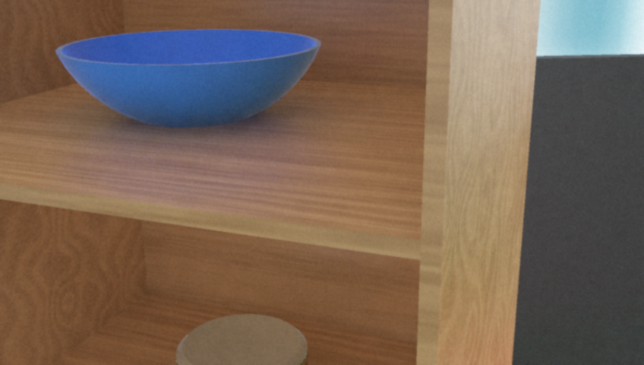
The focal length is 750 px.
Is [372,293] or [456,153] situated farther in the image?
[372,293]

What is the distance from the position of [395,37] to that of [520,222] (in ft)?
0.47

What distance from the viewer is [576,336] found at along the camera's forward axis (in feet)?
3.09

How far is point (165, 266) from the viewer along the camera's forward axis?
0.62 metres

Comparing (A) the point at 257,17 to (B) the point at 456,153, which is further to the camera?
(A) the point at 257,17

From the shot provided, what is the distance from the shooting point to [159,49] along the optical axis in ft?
1.56

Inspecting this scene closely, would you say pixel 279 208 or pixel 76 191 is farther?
pixel 76 191

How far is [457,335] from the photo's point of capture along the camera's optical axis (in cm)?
29.5

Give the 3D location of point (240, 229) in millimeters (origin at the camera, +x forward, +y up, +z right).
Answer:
(274, -17, -30)

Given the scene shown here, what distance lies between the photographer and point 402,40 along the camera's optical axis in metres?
0.49

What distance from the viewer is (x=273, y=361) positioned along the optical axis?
46.6 centimetres

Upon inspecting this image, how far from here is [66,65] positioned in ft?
1.26

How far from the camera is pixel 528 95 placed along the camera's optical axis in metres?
0.44

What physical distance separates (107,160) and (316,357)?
0.26 m

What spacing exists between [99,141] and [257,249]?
0.23m

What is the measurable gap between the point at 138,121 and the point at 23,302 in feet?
0.56

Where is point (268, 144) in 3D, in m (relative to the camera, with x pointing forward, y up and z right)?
(0.366, 0.019, -0.026)

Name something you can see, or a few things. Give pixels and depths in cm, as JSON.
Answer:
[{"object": "bowl", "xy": [190, 84], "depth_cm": 35.9}]
